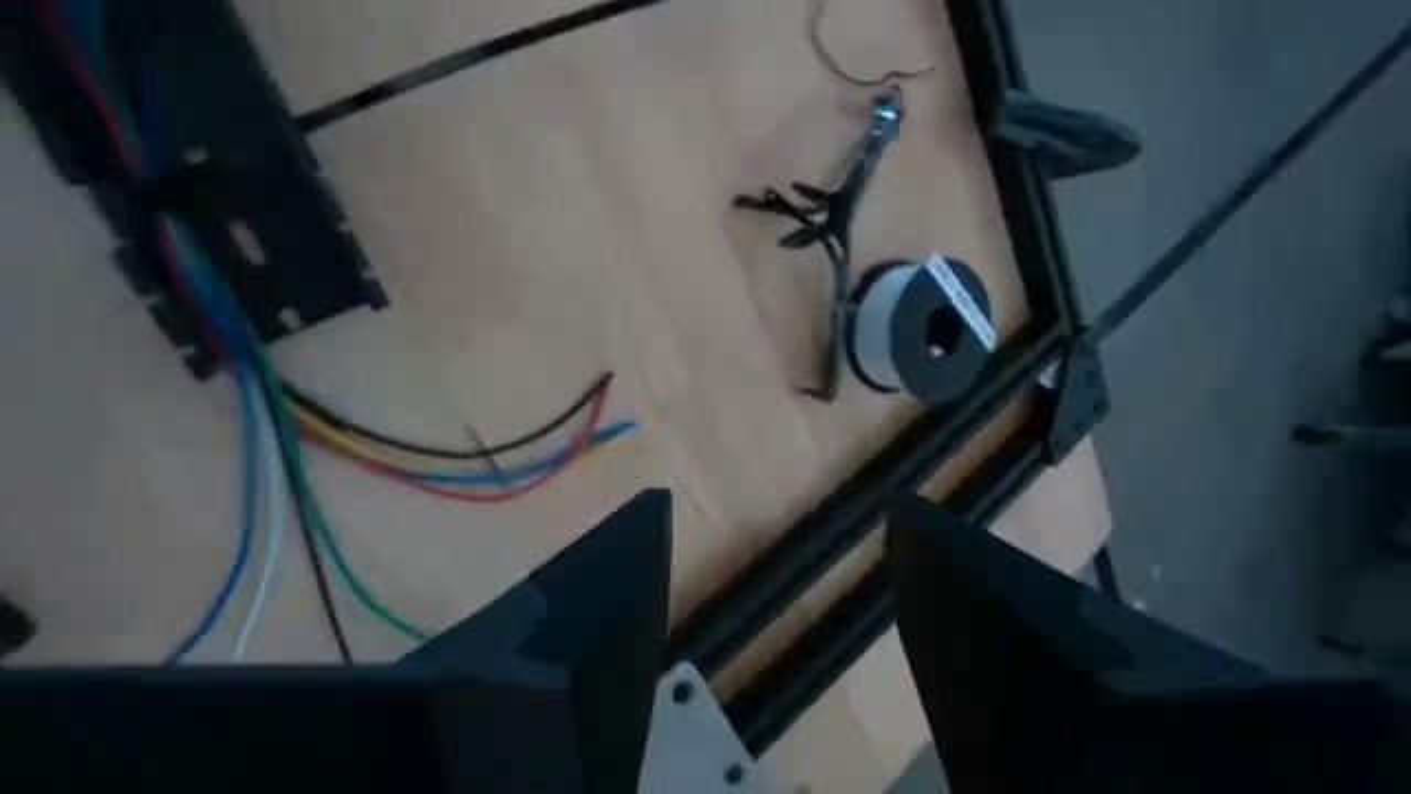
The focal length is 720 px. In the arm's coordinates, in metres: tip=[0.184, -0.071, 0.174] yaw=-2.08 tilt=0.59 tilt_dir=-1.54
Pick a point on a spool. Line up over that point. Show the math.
Spool: pixel (918, 318)
Spot straight below the gripper: (488, 417)
Error right in the image ≈ 0.189 m
Error up in the image ≈ 0.041 m
Image right, in the arm's axes = (cos(yaw), sin(yaw)) = (cos(-2.08), sin(-2.08)) = (-0.487, -0.873)
Image up, in the arm's axes = (-sin(yaw), cos(yaw)) = (0.873, -0.487)
Move = error right × image right + error up × image up = 0.189 × (-0.487, -0.873) + 0.041 × (0.873, -0.487) = (-0.056, -0.185) m
Target = tip + move = (0.184, -0.071) + (-0.056, -0.185) = (0.128, -0.256) m
Distance to move = √((-0.056)² + (-0.185)²) = 0.193 m
Lined up before moving (within 0.02 m)? 0.193 ≥ 0.02, so no
